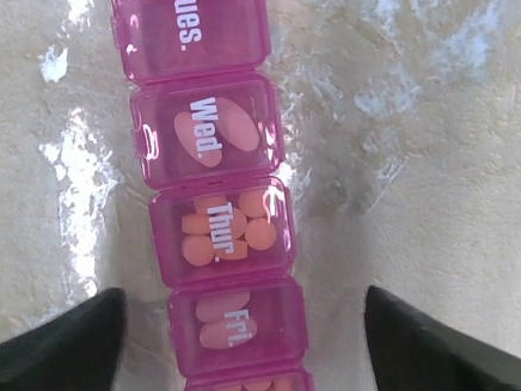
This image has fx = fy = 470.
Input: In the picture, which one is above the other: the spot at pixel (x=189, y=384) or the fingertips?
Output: The fingertips.
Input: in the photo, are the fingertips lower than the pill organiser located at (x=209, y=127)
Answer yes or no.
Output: Yes.
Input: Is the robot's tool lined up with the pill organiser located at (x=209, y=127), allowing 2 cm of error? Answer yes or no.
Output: No.
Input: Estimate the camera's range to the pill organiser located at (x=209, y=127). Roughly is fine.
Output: 13 cm.
